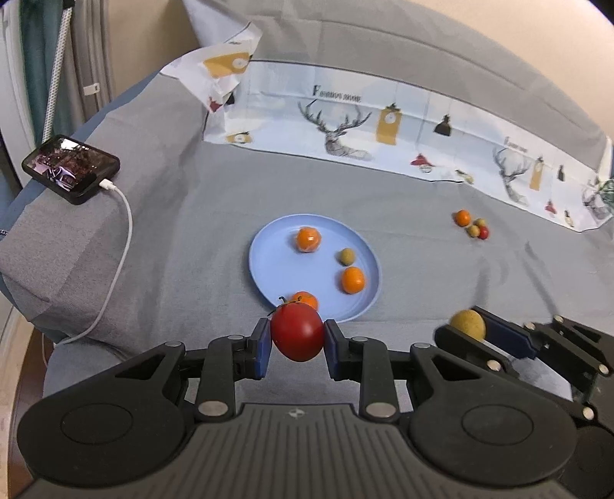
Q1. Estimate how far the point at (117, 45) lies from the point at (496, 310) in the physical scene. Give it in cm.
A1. About 128.4 cm.

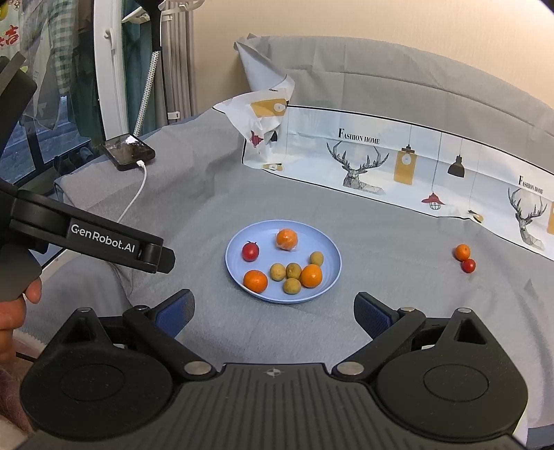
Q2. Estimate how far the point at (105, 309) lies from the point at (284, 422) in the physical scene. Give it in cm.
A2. About 35.0 cm.

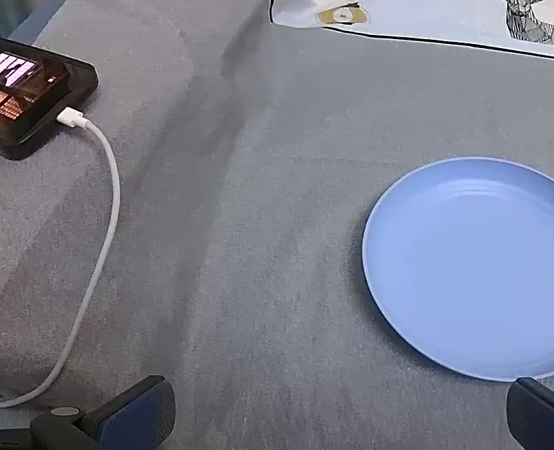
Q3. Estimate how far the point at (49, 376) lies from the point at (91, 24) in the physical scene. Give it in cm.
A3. About 24.8 cm.

